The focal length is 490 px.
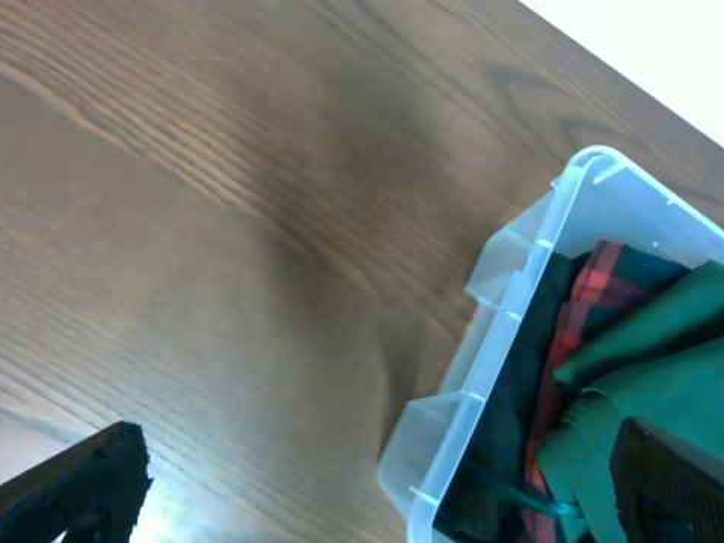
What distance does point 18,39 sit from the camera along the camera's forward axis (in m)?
0.363

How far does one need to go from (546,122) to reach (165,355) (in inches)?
16.15

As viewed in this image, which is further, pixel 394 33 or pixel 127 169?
pixel 394 33

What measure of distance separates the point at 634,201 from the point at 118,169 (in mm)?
376

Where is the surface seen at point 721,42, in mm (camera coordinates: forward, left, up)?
(456, -341, 217)

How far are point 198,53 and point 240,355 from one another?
247 mm

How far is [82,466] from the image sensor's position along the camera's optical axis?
0.254 feet

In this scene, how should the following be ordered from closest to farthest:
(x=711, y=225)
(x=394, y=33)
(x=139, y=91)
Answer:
(x=711, y=225)
(x=139, y=91)
(x=394, y=33)

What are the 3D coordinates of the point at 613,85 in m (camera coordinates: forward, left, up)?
(0.524, -0.272, 0.202)

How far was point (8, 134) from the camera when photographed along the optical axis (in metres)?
0.348

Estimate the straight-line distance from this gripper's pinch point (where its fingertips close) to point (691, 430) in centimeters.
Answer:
28.0

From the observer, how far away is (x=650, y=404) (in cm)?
28.9

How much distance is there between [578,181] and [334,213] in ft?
0.611

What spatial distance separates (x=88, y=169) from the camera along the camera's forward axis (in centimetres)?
35.8

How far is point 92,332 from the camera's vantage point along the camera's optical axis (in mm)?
337

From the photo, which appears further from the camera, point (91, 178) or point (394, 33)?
point (394, 33)

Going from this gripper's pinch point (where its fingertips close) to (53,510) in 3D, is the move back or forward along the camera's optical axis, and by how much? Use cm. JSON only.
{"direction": "back", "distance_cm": 2.4}

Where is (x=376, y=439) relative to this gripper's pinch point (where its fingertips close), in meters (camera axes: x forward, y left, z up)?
(0.282, -0.011, -0.096)

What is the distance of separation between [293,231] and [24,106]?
0.698 feet

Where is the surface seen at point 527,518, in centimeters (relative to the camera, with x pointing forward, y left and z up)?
(32.5, -11.1, -16.6)

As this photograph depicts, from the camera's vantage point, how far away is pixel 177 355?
350mm

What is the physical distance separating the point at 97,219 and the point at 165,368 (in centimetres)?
11.8

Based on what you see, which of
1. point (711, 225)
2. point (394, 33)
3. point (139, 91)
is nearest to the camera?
point (711, 225)

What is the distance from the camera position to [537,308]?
1.295ft

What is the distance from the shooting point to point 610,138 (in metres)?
0.507

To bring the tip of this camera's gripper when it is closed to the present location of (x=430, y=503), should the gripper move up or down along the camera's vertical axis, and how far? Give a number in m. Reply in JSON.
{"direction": "down", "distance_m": 0.084}

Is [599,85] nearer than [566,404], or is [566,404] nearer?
[566,404]
